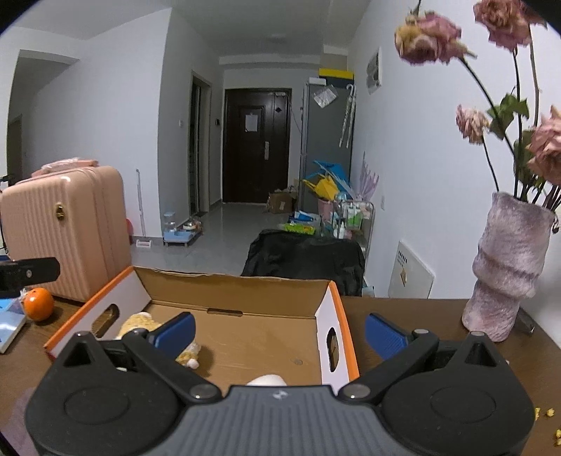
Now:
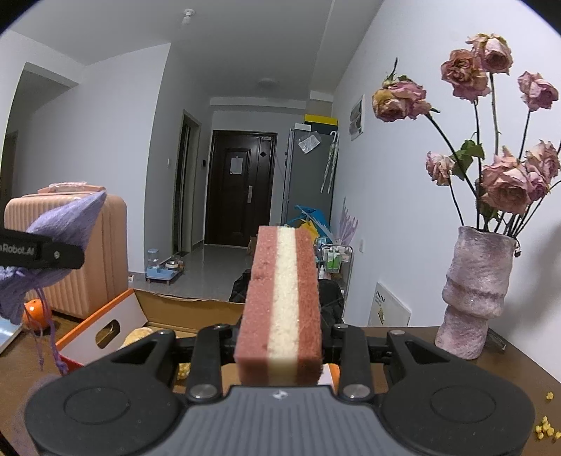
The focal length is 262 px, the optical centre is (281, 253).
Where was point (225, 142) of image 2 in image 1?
[238, 100]
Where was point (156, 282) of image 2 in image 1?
[175, 245]
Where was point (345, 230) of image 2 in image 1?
[366, 186]
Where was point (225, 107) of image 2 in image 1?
[235, 66]
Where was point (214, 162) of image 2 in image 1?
[228, 120]
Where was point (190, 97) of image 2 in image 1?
[197, 58]
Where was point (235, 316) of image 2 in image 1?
[243, 292]
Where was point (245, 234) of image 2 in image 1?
[264, 190]
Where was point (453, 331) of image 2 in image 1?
[483, 310]
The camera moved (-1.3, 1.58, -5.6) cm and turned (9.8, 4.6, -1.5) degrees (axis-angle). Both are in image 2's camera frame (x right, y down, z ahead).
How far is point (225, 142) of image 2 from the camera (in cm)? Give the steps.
Match in image 1: (238, 100)
Lens distortion: too large to triangulate
Depth ≈ 436.0 cm
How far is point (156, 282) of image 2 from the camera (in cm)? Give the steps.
Match in image 1: (175, 245)
Lens distortion: too large to triangulate
Depth ≈ 263.3 cm
